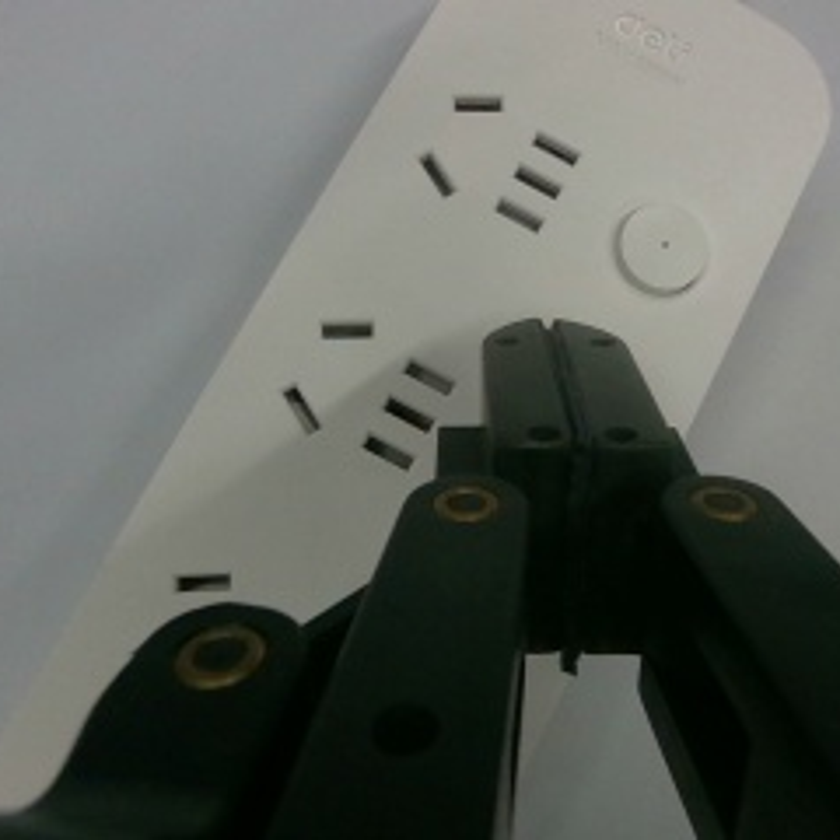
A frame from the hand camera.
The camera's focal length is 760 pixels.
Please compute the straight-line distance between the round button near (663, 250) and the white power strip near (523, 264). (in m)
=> Looks like 0.022 meters.
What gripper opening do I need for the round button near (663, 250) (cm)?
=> Looks like 1.5 centimeters.
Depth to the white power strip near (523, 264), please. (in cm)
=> Roughly 12.0 centimeters from the viewpoint.
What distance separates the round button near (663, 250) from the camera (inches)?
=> About 4.7 inches.
